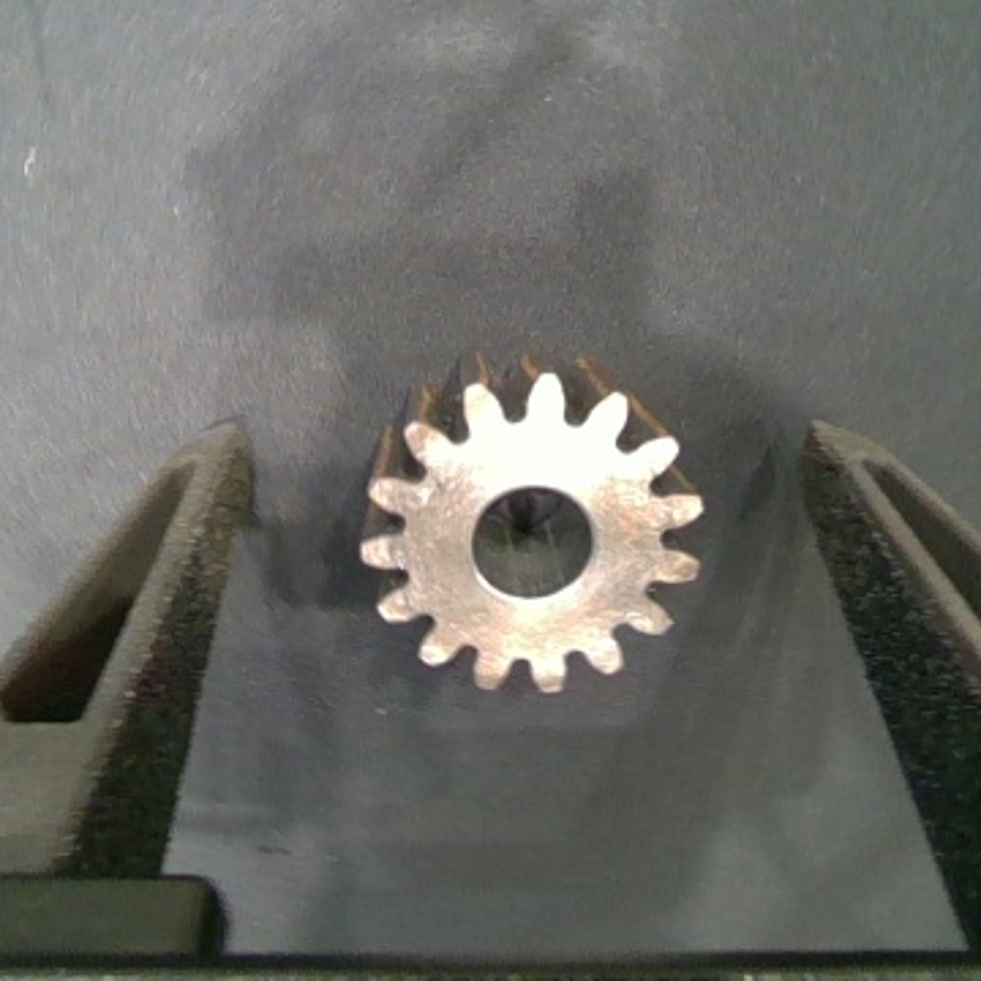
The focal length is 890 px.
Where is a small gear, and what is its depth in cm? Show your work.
Position in the image: (472, 461)
Opposite edges: (368, 515), (672, 529)
Span in the image = sqrt((672 - 368)**2 + (529 - 515)**2) = 304 px
Physical span ~ 3.8 cm
Depth = focal length * physical span / span in the image = 890 * 3.8 / 304 = 11.1 cm
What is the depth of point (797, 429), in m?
0.130
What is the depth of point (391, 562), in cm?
10.7
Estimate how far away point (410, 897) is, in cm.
15.9
